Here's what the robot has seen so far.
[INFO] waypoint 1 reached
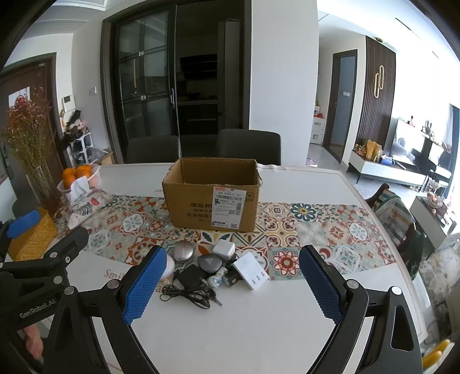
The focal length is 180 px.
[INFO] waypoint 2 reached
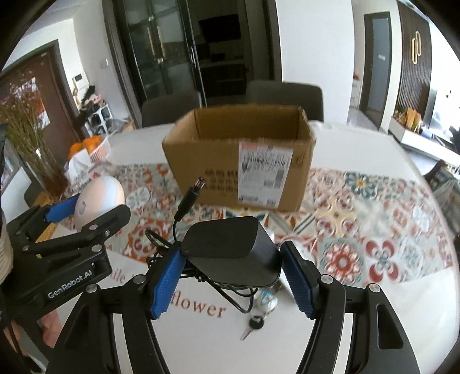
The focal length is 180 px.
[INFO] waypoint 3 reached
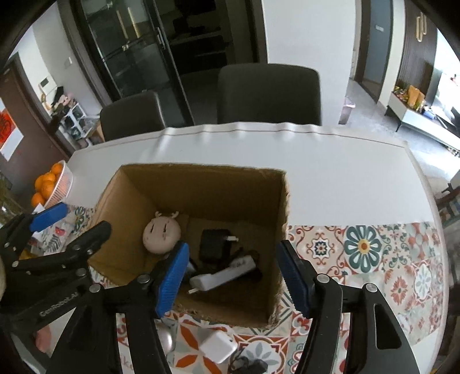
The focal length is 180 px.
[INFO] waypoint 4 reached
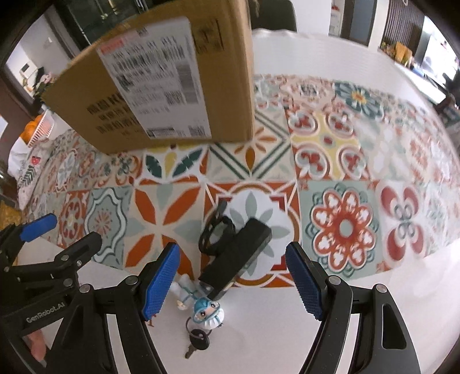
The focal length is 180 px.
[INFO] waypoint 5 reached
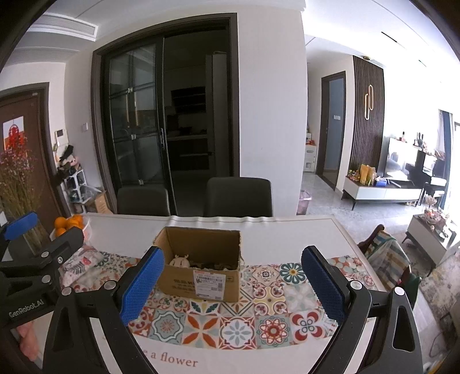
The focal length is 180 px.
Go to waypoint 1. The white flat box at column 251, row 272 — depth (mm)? The white flat box at column 251, row 272 sits about 358 millimeters away.
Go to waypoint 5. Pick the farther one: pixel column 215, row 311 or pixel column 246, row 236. The more distant is pixel column 246, row 236.
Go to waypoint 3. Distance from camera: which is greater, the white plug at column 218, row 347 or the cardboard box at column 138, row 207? the cardboard box
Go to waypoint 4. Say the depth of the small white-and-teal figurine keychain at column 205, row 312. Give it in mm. 115 millimeters from the camera.
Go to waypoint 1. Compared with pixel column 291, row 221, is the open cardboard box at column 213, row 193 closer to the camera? yep
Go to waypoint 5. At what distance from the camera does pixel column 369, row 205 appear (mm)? Its depth is about 2345 millimeters.
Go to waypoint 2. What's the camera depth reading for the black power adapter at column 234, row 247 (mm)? About 92 millimeters from the camera.
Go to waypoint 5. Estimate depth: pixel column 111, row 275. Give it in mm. About 490 millimeters.
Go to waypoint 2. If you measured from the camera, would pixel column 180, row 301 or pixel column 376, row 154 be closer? Pixel column 180, row 301 is closer to the camera.
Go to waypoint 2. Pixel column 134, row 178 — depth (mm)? Pixel column 134, row 178 sits about 482 millimeters away.
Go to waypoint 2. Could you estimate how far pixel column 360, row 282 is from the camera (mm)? I'd say 215 millimeters.
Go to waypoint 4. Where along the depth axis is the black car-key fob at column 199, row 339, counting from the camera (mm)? I'd estimate 122 millimeters.
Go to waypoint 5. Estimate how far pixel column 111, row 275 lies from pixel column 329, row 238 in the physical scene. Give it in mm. ~891 millimeters
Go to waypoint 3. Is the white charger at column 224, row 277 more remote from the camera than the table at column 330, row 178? nope
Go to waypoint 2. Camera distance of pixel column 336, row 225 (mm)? Estimated at 297 millimeters.
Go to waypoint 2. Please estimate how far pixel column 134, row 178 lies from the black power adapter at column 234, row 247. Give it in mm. Just about 502 millimeters.
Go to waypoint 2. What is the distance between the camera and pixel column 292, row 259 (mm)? Depth: 91 millimeters.
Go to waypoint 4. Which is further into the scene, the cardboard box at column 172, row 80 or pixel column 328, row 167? Pixel column 328, row 167 lies farther out.
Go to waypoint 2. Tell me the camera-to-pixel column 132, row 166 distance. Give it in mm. Its depth is about 531 millimeters.
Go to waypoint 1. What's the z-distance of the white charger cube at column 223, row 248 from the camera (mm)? Roughly 414 millimeters.
